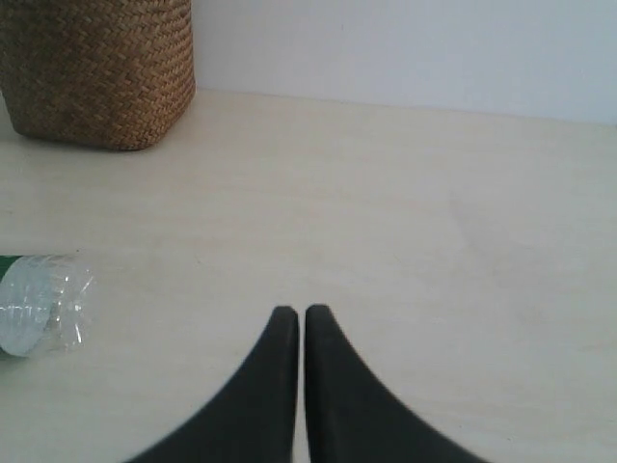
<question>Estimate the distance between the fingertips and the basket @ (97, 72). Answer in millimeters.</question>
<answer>447</answer>
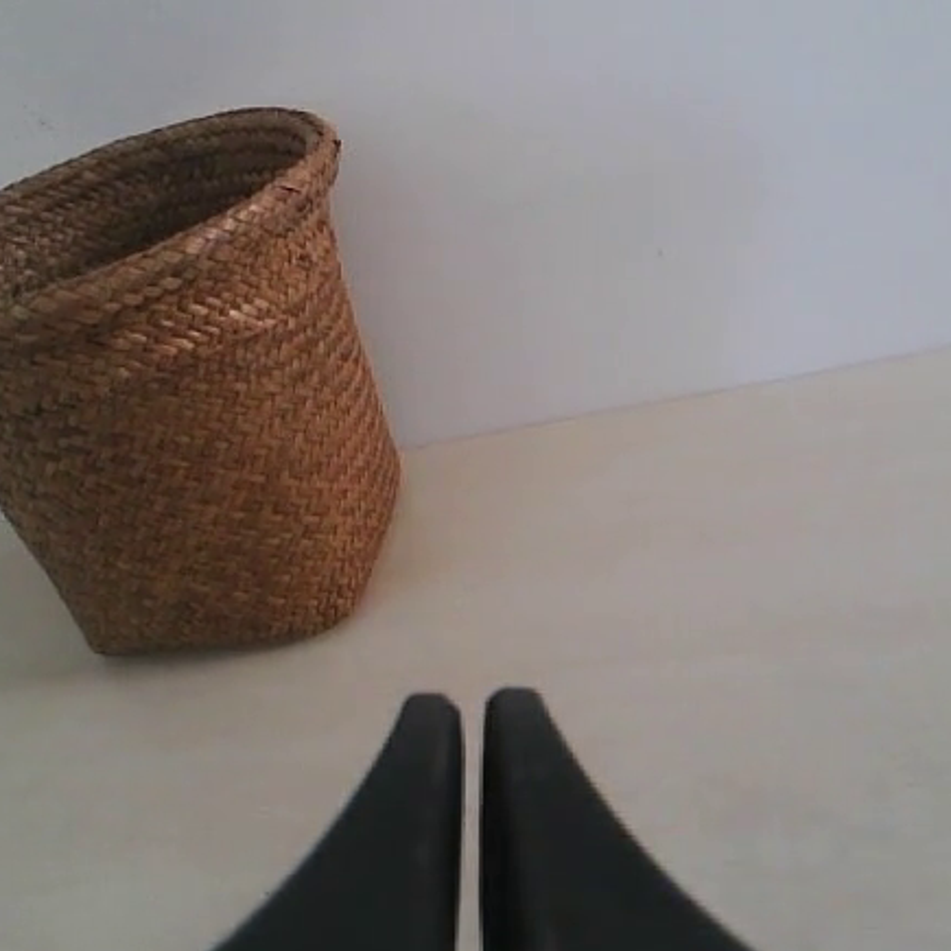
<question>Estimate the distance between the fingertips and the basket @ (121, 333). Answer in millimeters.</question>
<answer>389</answer>
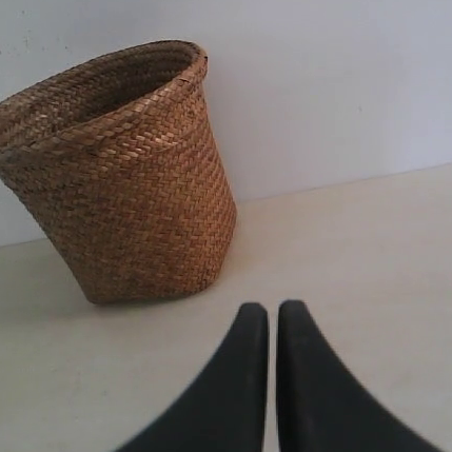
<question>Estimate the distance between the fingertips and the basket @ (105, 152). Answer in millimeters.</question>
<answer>393</answer>
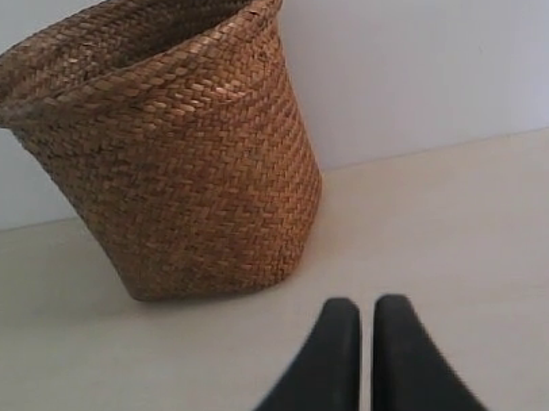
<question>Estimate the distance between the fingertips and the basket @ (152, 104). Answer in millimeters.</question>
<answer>393</answer>
